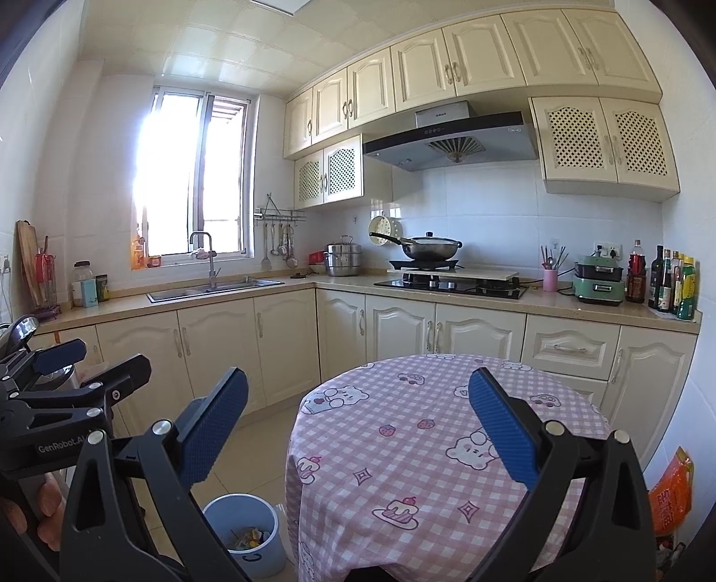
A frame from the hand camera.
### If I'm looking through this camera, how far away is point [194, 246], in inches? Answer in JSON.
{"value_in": 64.2}

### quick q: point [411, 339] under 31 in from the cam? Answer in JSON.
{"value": false}

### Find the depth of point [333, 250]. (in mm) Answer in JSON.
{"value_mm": 1957}

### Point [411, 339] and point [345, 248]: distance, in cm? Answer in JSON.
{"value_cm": 92.1}

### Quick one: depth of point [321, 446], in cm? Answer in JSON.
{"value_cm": 36.4}

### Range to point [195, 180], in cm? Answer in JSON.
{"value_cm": 161.3}

